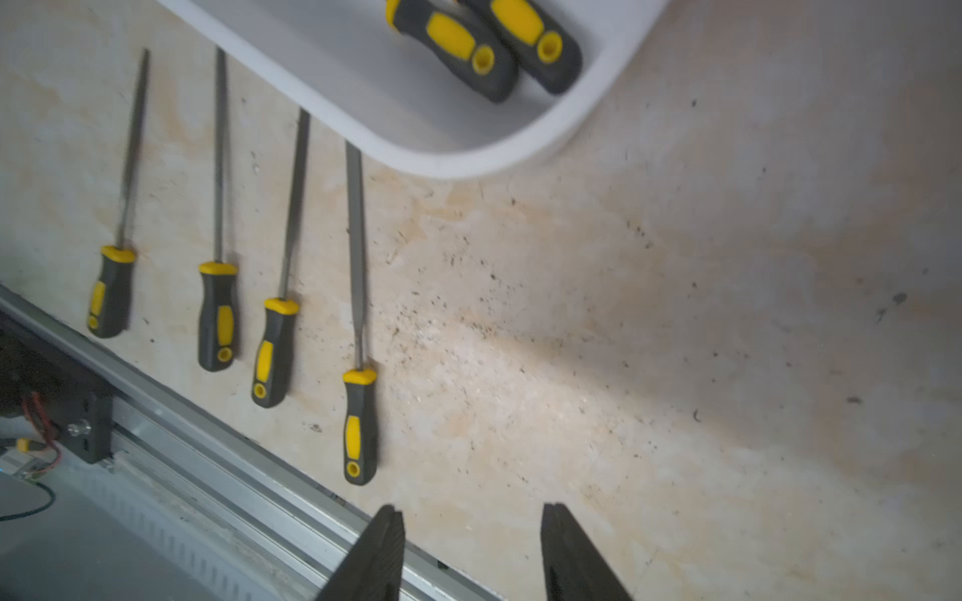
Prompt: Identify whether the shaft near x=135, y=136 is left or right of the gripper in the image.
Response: left

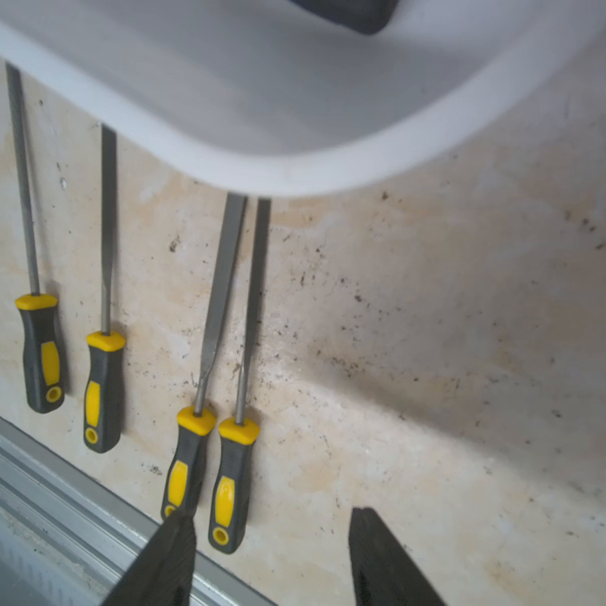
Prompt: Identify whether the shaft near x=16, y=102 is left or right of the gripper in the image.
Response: left

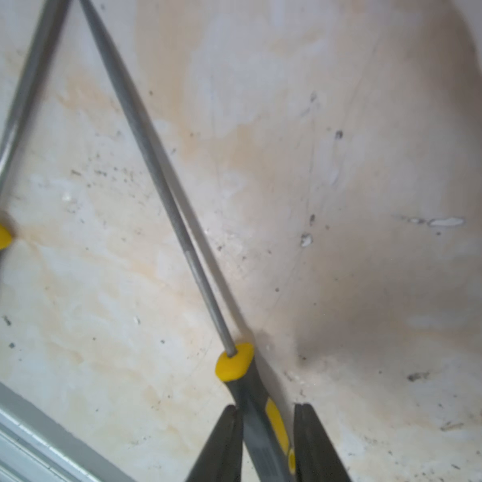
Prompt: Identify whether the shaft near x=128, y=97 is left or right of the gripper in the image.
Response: left

